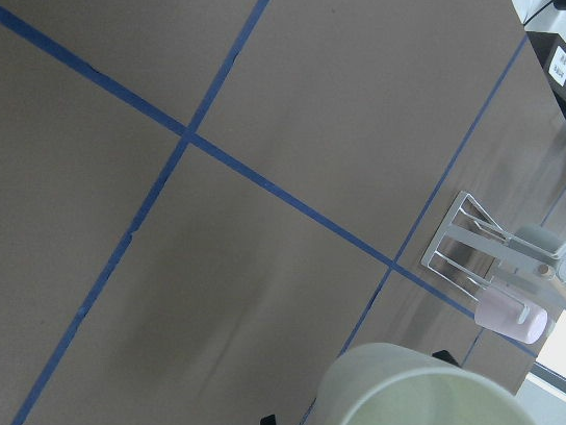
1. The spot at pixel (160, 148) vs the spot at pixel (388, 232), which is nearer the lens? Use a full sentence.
Of the spot at pixel (160, 148) and the spot at pixel (388, 232), nearest the camera position is the spot at pixel (160, 148).
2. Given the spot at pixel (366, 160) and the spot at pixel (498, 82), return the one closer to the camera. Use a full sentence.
In this photo, of the spot at pixel (366, 160) and the spot at pixel (498, 82), the one closer to the camera is the spot at pixel (366, 160).
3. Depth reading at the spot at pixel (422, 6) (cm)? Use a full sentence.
The scene depth at the spot at pixel (422, 6) is 56.7 centimetres.
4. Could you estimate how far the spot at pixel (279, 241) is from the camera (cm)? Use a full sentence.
From where the picture was taken, the spot at pixel (279, 241) is about 55.5 centimetres away.
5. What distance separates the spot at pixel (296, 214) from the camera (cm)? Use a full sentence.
The spot at pixel (296, 214) sits 55.7 centimetres from the camera.
